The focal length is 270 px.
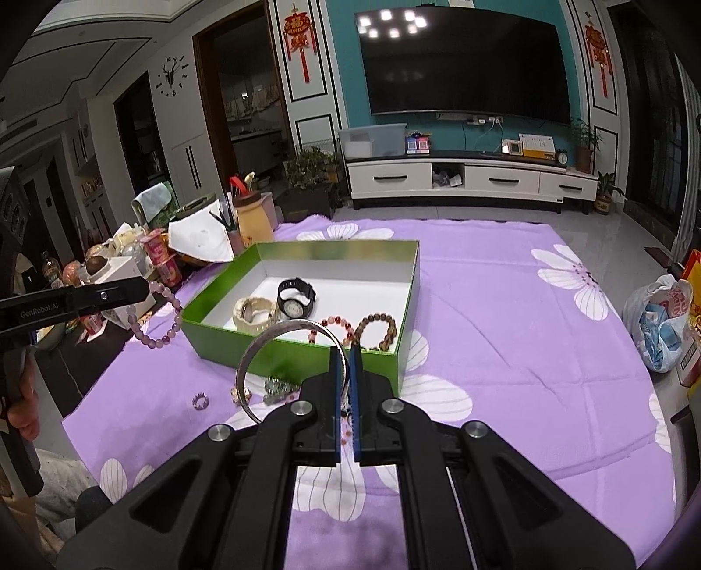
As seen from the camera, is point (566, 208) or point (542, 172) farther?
point (566, 208)

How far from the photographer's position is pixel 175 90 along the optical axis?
6.072 ft

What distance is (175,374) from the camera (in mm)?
304

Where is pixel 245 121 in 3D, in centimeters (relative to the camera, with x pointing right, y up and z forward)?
(-157.7, 255.7, 344.0)

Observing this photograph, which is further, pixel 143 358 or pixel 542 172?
pixel 542 172

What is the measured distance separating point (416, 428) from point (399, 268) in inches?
13.00

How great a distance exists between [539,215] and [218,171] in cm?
293.0

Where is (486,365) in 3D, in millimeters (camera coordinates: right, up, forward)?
(151, -87, 256)

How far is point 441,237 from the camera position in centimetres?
51.2

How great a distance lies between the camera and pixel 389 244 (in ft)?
1.215

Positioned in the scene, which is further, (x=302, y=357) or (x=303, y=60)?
(x=303, y=60)

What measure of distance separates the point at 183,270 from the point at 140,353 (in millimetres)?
278

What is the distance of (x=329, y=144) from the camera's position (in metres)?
2.015

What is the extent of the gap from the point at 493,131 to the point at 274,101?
3.189 m

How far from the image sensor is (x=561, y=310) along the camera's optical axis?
0.947ft

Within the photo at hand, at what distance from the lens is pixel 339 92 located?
173.5 centimetres

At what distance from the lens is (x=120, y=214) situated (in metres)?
2.553

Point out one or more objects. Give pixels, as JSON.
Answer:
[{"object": "silver bangle", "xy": [259, 343]}, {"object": "small ring", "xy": [200, 401]}]
